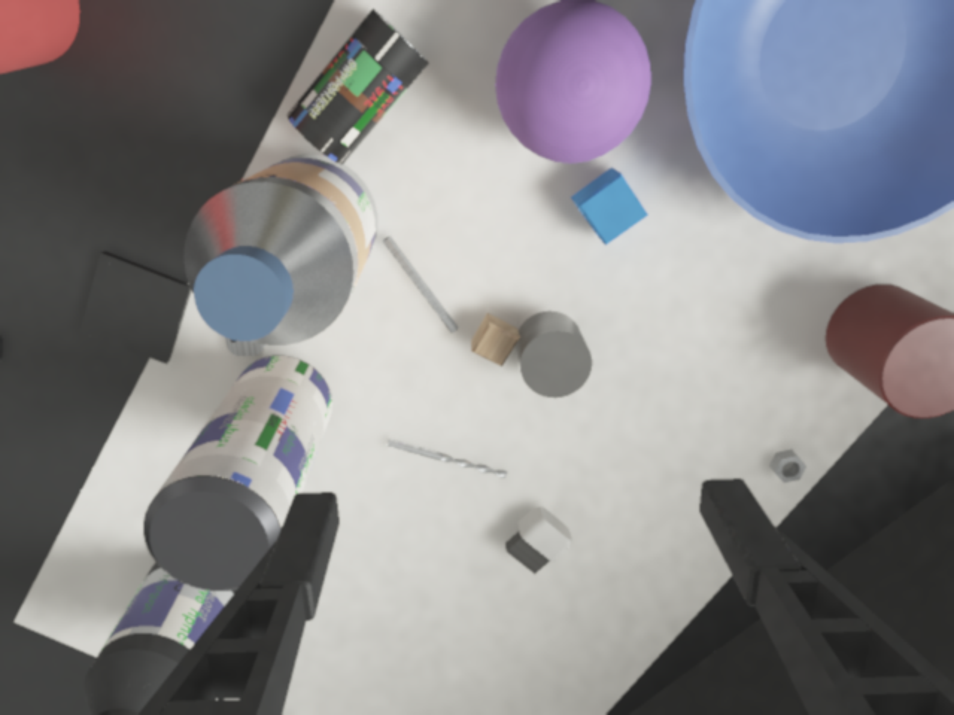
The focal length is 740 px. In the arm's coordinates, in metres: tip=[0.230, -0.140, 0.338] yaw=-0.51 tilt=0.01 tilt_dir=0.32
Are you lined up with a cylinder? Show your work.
Cylinder: pixel (553, 355)
Spot straight below the gripper: (479, 228)
Error right in the image ≈ 0.035 m
Error up in the image ≈ -0.058 m
Image right, in the arm's axes = (cos(yaw), sin(yaw)) = (cos(-0.51), sin(-0.51)) = (0.873, -0.488)
Image up, in the arm's axes = (-sin(yaw), cos(yaw)) = (0.488, 0.873)
Move = error right × image right + error up × image up = 0.035 × (0.873, -0.488) + (-0.058) × (0.488, 0.873) = (0.002, -0.068) m
New position = tip + move = (0.230, -0.140) + (0.002, -0.068) = (0.232, -0.208) m
Distance to move = √(0.002² + (-0.068)²) = 0.068 m
Lined up (within 0.02 m)? 0.068 ≥ 0.02, so no
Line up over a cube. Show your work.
Cube: pixel (494, 340)
Spot straight below the gripper: (479, 228)
Error right in the image ≈ 0.006 m
Error up in the image ≈ -0.054 m
Image right, in the arm's axes = (cos(yaw), sin(yaw)) = (cos(-0.51), sin(-0.51)) = (0.873, -0.488)
Image up, in the arm's axes = (-sin(yaw), cos(yaw)) = (0.488, 0.873)
Move = error right × image right + error up × image up = 0.006 × (0.873, -0.488) + (-0.054) × (0.488, 0.873) = (-0.021, -0.050) m
New position = tip + move = (0.230, -0.140) + (-0.021, -0.050) = (0.209, -0.190) m
Distance to move = √((-0.021)² + (-0.050)²) = 0.054 m
Already lined up (within 0.02 m)? 0.054 ≥ 0.02, so no
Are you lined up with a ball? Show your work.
Ball: pixel (573, 81)
Spot straight below the gripper: (479, 228)
Error right in the image ≈ 0.037 m
Error up in the image ≈ 0.071 m
Image right, in the arm's axes = (cos(yaw), sin(yaw)) = (cos(-0.51), sin(-0.51)) = (0.873, -0.488)
Image up, in the arm's axes = (-sin(yaw), cos(yaw)) = (0.488, 0.873)
Move = error right × image right + error up × image up = 0.037 × (0.873, -0.488) + 0.071 × (0.488, 0.873) = (0.067, 0.044) m
New position = tip + move = (0.230, -0.140) + (0.067, 0.044) = (0.297, -0.096) m
Distance to move = √(0.067² + 0.044²) = 0.080 m
Lined up (within 0.02 m)? 0.080 ≥ 0.02, so no
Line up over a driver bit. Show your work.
Driver bit: pixel (419, 283)
Spot straight below the gripper: (479, 228)
Error right in the image ≈ -0.031 m
Error up in the image ≈ -0.027 m
Image right, in the arm's axes = (cos(yaw), sin(yaw)) = (cos(-0.51), sin(-0.51)) = (0.873, -0.488)
Image up, in the arm's axes = (-sin(yaw), cos(yaw)) = (0.488, 0.873)
Move = error right × image right + error up × image up = -0.031 × (0.873, -0.488) + (-0.027) × (0.488, 0.873) = (-0.040, -0.008) m
New position = tip + move = (0.230, -0.140) + (-0.040, -0.008) = (0.190, -0.148) m
Distance to move = √((-0.040)² + (-0.008)²) = 0.041 m
Already lined up (within 0.02 m)? 0.041 ≥ 0.02, so no
